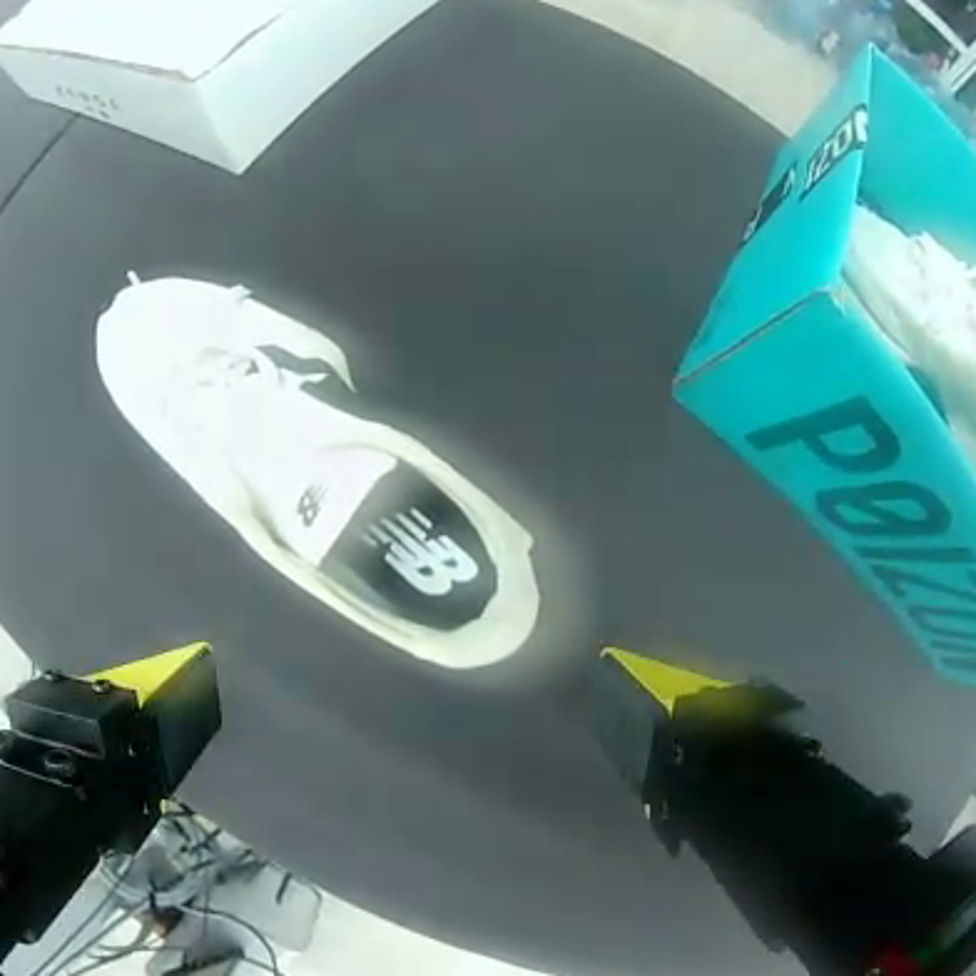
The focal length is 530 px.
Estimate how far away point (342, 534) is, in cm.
20.3
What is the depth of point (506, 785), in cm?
27.4
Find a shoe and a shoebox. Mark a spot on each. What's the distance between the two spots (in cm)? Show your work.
Shoe: pixel (245, 399), depth ≈ 21.9 cm
Shoebox: pixel (783, 379), depth ≈ 19.9 cm
Difference in the image plane ≈ 24.6 cm
Depth difference = 21.9 - 19.9 = 2.0 cm
Total distance = sqrt(difference in the image plane^2 + depth difference^2) = sqrt(24.6^2 + 2.0^2) = 24.7 cm
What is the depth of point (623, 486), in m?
0.290
